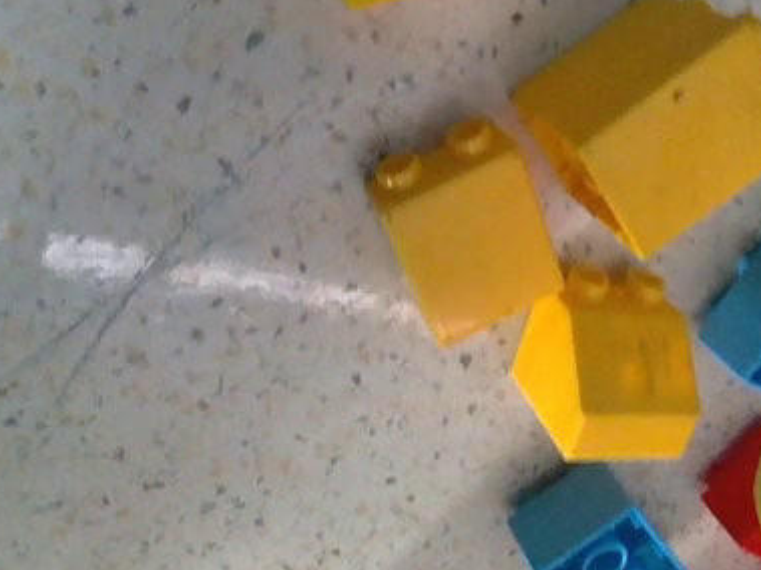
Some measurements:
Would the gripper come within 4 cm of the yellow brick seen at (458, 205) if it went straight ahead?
Yep.

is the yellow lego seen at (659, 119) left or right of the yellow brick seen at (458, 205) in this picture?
Right.

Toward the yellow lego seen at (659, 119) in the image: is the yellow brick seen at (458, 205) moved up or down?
Up.

